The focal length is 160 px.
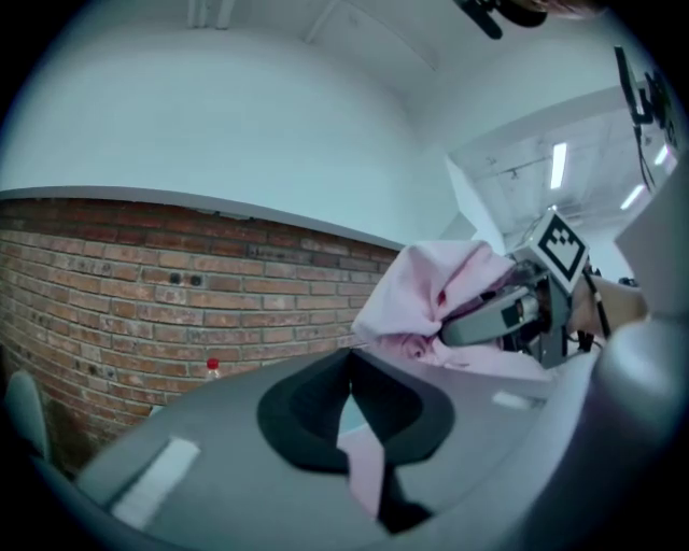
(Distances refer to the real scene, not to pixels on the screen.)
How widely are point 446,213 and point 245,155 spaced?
0.978 metres

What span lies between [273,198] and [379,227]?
1.426 feet

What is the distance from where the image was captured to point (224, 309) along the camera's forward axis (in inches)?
17.70

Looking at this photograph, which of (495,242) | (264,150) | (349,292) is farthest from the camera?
(495,242)

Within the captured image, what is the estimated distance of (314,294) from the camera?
2.080ft

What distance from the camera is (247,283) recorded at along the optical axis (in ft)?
1.641

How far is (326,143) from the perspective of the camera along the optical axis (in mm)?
574

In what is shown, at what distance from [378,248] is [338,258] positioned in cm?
26.1

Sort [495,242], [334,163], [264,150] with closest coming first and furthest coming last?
[264,150] < [334,163] < [495,242]

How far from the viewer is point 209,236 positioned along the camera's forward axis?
44.0cm

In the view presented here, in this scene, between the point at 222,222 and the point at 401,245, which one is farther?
the point at 401,245

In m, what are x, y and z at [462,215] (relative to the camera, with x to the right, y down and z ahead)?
(0.661, -0.313, 0.782)

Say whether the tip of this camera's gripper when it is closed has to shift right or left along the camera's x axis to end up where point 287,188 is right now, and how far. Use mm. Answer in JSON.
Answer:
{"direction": "left", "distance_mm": 193}

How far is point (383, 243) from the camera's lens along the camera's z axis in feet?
2.484

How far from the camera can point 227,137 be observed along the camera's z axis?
36.4cm

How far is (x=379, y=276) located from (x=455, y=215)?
1.790ft

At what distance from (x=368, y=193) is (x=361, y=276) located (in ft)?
1.253

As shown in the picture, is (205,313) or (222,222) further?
(222,222)

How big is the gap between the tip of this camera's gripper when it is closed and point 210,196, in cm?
51.2

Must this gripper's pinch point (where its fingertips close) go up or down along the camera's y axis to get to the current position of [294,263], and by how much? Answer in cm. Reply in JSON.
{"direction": "up", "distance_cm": 8.3}

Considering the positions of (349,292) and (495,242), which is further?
(495,242)

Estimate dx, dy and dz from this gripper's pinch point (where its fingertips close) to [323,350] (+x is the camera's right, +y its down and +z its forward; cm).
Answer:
(-9.9, 27.3, 51.3)

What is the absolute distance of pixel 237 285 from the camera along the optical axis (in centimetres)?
48.2

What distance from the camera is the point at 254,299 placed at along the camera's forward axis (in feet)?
1.668

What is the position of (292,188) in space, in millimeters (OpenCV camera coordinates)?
(-173, -266, 480)

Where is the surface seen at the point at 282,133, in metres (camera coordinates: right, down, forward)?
(-0.232, -0.504, 0.470)

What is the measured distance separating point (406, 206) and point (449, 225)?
0.270m
